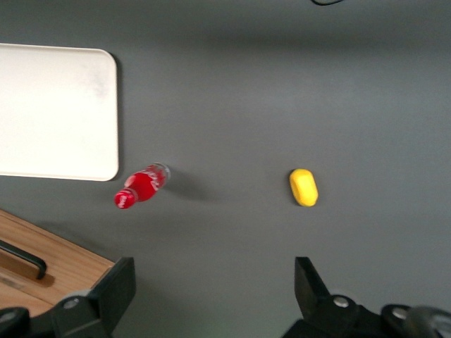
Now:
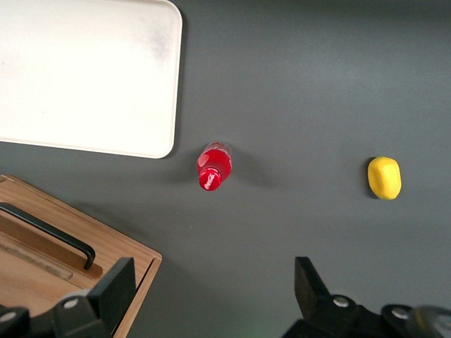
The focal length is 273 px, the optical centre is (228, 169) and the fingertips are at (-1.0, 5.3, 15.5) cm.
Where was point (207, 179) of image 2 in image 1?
[119, 199]
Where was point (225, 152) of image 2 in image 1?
[149, 174]
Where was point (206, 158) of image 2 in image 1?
[131, 181]
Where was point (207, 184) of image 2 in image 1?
[121, 204]
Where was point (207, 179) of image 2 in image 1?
[119, 200]
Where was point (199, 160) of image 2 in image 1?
[126, 182]
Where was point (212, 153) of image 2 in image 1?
[137, 176]
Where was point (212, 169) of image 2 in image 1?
[125, 192]
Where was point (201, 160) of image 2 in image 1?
[127, 182]
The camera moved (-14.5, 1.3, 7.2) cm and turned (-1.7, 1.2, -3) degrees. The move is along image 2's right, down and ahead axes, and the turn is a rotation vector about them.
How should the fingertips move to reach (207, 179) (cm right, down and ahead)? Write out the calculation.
In image 1: (119, 199)
Lens distortion: small
Corrected for the turn = (119, 199) rotated by (1.7, -1.2, 3) degrees = (111, 185)
Parallax in x = 111 - 207 = -96 px
Pixels from centre = 111 - 228 = -117 px
Depth = (focal length · move right - pixels from centre · move ahead) / parallax = (273 · (-14.5) - (-117) · 7.2) / (-96) = (-3958.5 - (-842.4)) / (-96) = -3116.1 / (-96) = 32.5 cm
Right of the camera = (x - centre x) · depth / focal length = (207 - 228) · 32.5 / 273 = -2.5 cm
Down from the camera = (y - centre y) · depth / focal length = (179 - 169) · 32.5 / 273 = 1.2 cm
Offset = (right, down, depth) - fingertips = (-2.5, 1.2, 32.5) - (-1.0, 5.3, 15.5) = (-1.5, -4.1, 17.0) cm
If I closed now, would that point be between the fingertips? no
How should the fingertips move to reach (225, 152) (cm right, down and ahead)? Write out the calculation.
In image 1: (149, 174)
Lens distortion: small
Corrected for the turn = (149, 174) rotated by (1.7, -1.2, 3) degrees = (143, 162)
Parallax in x = 143 - 225 = -82 px
Pixels from centre = 143 - 228 = -85 px
Depth = (focal length · move right - pixels from centre · move ahead) / parallax = (273 · (-14.5) - (-85) · 7.2) / (-82) = (-3958.5 - (-612)) / (-82) = -3346.5 / (-82) = 40.8 cm
Right of the camera ≈ -0.6 cm
Down from the camera ≈ -2.5 cm
Offset = (right, down, depth) - fingertips = (-0.6, -2.5, 40.8) - (-1.0, 5.3, 15.5) = (0.4, -7.8, 25.3) cm
If I closed now, would that point be between the fingertips? no
